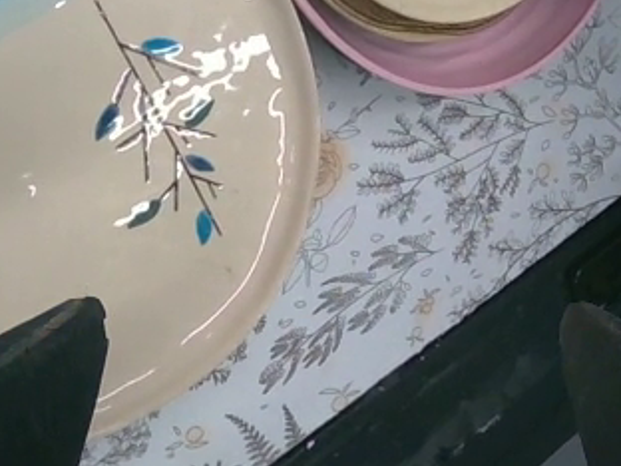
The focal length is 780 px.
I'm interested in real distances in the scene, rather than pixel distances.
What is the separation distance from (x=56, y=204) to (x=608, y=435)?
0.19 m

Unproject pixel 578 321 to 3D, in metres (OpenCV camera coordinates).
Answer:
(0.049, 0.016, 0.142)

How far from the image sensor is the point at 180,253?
28.4 cm

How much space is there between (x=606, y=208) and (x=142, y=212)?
0.28 m

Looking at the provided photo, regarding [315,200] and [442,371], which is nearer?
[315,200]

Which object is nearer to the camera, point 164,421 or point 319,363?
point 164,421

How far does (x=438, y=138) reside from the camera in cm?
36.7

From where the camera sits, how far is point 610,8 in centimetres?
40.4

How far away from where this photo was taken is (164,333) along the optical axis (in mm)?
290

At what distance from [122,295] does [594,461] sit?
0.615ft

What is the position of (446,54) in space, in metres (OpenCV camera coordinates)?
(0.055, -0.072, 0.312)

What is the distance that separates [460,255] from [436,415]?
86 millimetres

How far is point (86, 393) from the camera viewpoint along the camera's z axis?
14.2 cm

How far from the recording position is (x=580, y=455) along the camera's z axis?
0.48 meters

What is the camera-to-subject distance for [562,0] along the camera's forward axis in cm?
33.9

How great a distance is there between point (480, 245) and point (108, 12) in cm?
22.4

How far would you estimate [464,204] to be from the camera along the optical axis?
385 mm

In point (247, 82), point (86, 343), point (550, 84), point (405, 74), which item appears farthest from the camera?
point (550, 84)

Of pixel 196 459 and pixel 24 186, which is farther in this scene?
pixel 196 459

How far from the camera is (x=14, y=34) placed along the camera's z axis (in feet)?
0.79

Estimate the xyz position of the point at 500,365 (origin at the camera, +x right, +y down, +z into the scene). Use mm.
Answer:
(104, 72, 424)

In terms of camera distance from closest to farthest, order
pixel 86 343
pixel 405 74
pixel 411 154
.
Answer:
pixel 86 343 < pixel 405 74 < pixel 411 154

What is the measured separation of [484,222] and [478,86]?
0.313 ft
